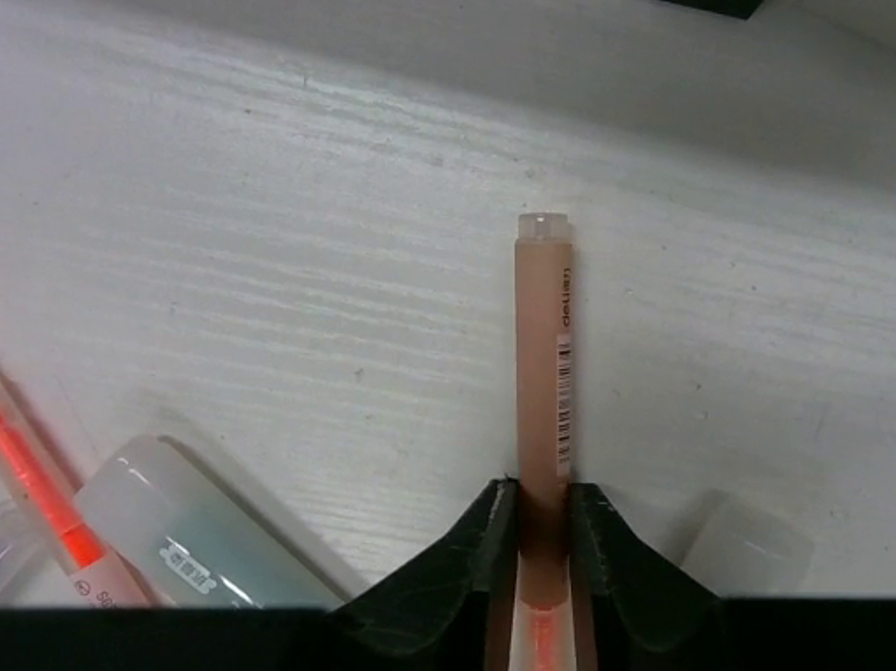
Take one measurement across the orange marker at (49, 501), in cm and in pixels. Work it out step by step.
Real span ≈ 1.1 cm
Endpoints: (29, 516), (69, 488)
Apparent span = √((69 - 29)² + (516 - 488)²) = 49 px
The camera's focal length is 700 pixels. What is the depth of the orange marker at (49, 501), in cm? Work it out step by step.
Depth = focal length · real span / apparent span = 700 · 1.1 / 49 = 15.7 cm
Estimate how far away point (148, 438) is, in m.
0.147
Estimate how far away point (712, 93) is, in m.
0.134
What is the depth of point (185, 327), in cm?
14.4
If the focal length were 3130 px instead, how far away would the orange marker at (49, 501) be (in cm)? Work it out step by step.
Depth = focal length · real span / apparent span = 3130 · 1.1 / 49 = 70.3 cm
